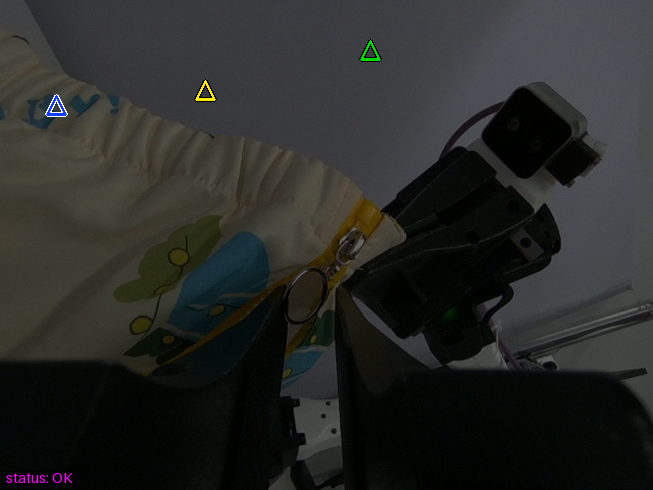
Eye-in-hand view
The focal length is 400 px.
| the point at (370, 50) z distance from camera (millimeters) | 584 |
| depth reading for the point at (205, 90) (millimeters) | 583 |
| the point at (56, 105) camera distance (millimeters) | 158 |
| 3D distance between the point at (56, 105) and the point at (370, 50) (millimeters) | 516 |
